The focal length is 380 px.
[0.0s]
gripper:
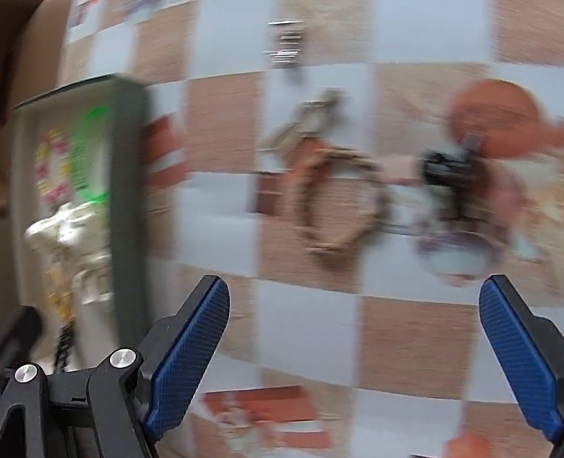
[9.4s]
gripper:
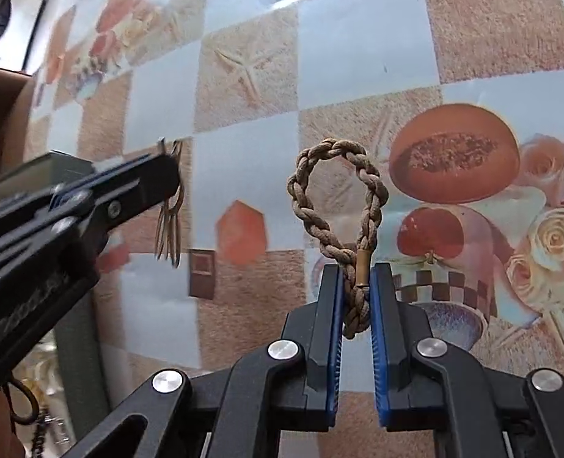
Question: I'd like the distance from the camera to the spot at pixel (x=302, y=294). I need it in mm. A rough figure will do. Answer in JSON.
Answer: {"value_mm": 166}

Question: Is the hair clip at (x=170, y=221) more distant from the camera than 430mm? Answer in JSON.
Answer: {"value": false}

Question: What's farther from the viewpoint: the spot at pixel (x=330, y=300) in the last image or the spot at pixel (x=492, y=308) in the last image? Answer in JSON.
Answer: {"value": "spot at pixel (x=492, y=308) in the last image"}

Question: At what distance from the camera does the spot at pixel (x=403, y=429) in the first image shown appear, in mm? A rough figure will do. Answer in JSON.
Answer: {"value_mm": 203}

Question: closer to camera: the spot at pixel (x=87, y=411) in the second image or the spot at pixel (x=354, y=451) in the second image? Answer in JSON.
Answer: {"value": "spot at pixel (x=354, y=451) in the second image"}

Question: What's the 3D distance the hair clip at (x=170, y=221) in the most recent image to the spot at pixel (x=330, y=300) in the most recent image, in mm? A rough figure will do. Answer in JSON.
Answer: {"value_mm": 135}

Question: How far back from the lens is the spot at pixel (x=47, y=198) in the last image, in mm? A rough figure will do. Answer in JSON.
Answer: {"value_mm": 144}

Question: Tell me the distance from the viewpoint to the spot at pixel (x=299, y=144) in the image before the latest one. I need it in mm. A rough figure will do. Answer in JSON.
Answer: {"value_mm": 211}

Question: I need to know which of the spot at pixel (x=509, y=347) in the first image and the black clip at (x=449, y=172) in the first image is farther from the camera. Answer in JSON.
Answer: {"value": "black clip at (x=449, y=172) in the first image"}

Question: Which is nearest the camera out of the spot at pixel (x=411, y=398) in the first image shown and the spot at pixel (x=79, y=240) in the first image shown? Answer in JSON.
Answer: {"value": "spot at pixel (x=411, y=398) in the first image shown"}

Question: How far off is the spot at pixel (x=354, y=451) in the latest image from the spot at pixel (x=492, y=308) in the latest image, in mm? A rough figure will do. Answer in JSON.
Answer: {"value_mm": 91}

